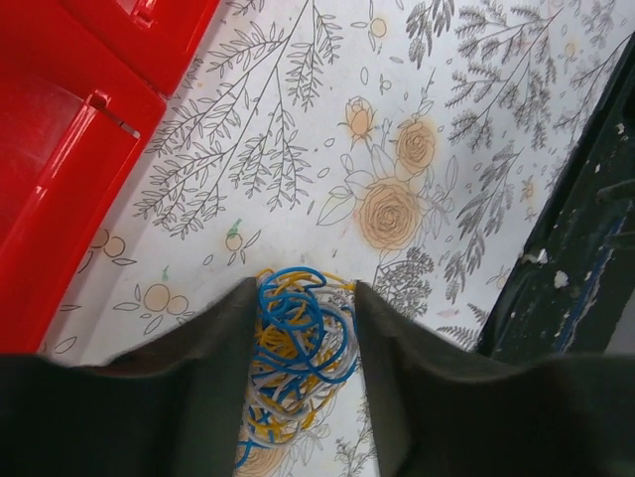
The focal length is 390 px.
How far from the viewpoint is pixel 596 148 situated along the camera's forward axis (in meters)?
0.285

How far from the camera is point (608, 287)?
0.310 m

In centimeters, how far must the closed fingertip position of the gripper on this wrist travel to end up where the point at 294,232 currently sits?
5.4

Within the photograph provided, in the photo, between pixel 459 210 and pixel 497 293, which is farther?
pixel 497 293

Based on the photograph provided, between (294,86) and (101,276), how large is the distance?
123 millimetres

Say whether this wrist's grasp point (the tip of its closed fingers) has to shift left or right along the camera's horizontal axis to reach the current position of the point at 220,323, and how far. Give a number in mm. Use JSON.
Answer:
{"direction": "left", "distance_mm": 20}

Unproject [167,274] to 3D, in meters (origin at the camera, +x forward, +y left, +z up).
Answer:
(0.177, 0.065, -0.015)

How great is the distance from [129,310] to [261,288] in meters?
0.060

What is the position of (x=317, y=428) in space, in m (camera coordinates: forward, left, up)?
(0.220, -0.004, -0.106)

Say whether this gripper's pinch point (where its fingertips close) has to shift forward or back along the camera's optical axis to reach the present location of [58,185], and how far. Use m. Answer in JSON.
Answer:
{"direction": "back", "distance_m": 0.032}

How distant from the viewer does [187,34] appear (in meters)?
0.133

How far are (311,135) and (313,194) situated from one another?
2.9 centimetres

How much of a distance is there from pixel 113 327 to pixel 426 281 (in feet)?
0.562

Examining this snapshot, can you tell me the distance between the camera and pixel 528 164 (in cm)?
25.5

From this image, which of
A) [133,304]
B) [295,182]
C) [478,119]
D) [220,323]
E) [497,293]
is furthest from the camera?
[497,293]

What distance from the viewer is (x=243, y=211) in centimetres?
18.6

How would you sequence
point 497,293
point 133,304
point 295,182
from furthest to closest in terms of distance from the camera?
1. point 497,293
2. point 295,182
3. point 133,304

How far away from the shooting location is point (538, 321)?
289 millimetres

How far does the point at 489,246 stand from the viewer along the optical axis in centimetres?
25.3

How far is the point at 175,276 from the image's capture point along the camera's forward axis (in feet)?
0.586

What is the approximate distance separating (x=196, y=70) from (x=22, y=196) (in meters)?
0.087

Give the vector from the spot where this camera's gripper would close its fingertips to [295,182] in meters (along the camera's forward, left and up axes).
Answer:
(0.045, 0.006, 0.048)

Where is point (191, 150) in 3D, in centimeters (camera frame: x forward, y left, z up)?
(17.3, 5.3, 4.1)

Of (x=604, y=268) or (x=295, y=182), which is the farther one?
(x=604, y=268)

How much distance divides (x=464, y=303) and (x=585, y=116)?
0.524 feet

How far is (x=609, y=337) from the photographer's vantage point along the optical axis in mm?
321

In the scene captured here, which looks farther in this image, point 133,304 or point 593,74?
point 593,74
